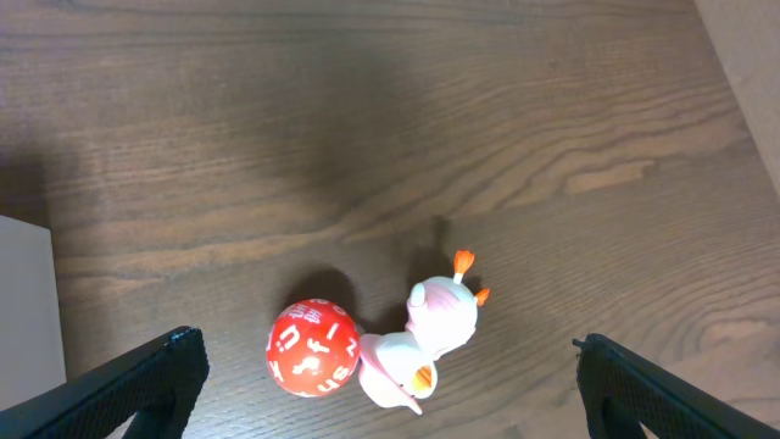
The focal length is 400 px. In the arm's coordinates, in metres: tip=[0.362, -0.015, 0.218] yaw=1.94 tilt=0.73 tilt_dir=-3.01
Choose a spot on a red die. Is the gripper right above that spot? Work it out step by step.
Red die: at (315, 348)
Going straight down, the gripper lands at: (332, 342)
Gap right in the picture: about -0.011 m
Gap up in the picture: about -0.003 m
Picture right, in the arm's axes = (cos(yaw), sin(yaw)) = (cos(1.94), sin(1.94)) = (-0.361, 0.933)
Picture up, in the arm's axes = (-sin(yaw), cos(yaw)) = (-0.933, -0.361)
Move = gap right * picture right + gap up * picture up = -0.011 * (-0.361, 0.933) + (-0.003) * (-0.933, -0.361) = (0.007, -0.009) m
New position = tip + move = (0.362, -0.015) + (0.007, -0.009) = (0.369, -0.024) m
Distance to move = sqrt(0.007^2 + (-0.009)^2) = 0.011 m
Lined up (within 0.02 m)? 0.011 < 0.02, so yes
